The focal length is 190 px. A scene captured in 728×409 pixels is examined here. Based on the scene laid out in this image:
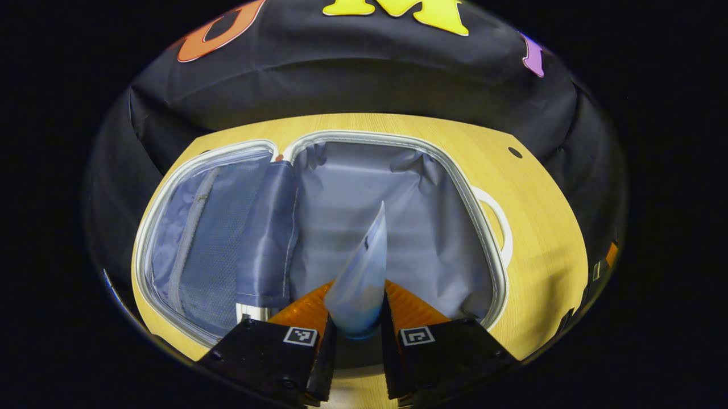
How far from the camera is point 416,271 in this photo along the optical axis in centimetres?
18.3

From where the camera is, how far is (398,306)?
3.83 inches

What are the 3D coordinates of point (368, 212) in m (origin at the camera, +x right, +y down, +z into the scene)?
(0.008, 0.007, 0.227)

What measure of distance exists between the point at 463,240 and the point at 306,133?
1.210 feet

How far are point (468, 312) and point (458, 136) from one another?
43.7cm

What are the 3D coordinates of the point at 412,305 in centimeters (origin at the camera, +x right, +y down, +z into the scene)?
(3.2, 7.1, 9.7)

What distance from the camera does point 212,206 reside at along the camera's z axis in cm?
17.3

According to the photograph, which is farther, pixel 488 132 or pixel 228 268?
pixel 488 132

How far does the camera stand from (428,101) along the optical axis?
385 millimetres

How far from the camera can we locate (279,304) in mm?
117

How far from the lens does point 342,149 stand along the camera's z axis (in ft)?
0.807

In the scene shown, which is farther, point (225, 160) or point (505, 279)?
point (225, 160)

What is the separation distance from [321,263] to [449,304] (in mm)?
148

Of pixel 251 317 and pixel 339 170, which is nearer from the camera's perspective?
pixel 251 317

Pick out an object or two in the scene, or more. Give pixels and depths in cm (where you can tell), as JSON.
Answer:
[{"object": "pale blue tube", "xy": [360, 279]}, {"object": "wooden bench", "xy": [545, 226]}, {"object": "loose fabric divider", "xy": [268, 238], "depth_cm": 13.5}, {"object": "open suitcase", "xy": [398, 216], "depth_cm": 22.6}, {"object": "zipped mesh pocket", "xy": [199, 238]}]

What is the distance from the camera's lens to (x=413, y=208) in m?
0.234

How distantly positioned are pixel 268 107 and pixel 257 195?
1.189 ft

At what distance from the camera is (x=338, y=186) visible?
0.813 ft
